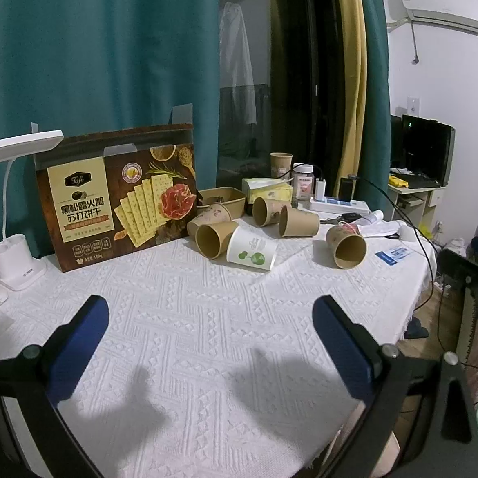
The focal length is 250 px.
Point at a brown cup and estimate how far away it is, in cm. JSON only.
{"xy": [213, 237], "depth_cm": 50.0}
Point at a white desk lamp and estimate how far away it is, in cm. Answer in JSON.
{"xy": [18, 268], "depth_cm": 39.9}
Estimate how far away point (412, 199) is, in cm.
114.9
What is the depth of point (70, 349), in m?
0.071
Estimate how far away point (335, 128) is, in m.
1.039
